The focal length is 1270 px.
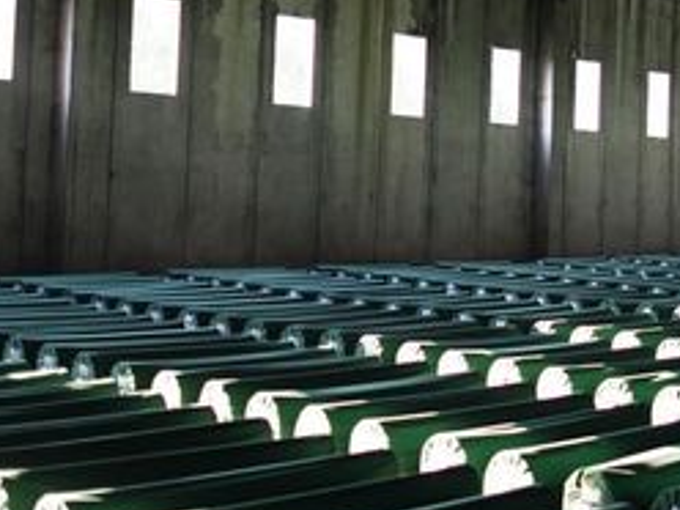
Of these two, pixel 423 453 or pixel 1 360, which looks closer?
pixel 423 453

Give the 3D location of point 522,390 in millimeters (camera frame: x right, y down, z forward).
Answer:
(998, 742, 6943)

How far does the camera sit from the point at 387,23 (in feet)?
61.9

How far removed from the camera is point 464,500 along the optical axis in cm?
444

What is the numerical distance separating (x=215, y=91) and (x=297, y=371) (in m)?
10.0

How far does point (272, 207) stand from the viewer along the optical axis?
17614 millimetres

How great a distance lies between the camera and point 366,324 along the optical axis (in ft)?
32.2

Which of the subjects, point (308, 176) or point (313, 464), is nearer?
point (313, 464)

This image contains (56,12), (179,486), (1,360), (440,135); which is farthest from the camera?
(440,135)

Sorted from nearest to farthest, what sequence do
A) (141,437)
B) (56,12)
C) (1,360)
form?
(141,437) < (1,360) < (56,12)

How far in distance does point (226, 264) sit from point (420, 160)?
3.72 metres

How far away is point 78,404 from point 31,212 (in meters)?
9.38

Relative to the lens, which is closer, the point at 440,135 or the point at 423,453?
the point at 423,453

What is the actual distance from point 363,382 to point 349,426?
1253 mm

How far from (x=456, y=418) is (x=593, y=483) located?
51.7 inches

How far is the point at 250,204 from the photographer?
17366mm

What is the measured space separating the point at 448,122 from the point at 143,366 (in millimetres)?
12574

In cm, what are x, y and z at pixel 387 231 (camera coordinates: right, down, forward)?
(72, -35, 1896)

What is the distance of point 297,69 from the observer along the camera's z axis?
1781 centimetres

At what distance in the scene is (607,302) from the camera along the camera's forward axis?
1245 cm

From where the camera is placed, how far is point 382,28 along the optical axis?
61.7 ft

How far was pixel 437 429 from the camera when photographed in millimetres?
5893

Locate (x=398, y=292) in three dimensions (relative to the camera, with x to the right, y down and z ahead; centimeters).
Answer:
(62, 38, 1326)
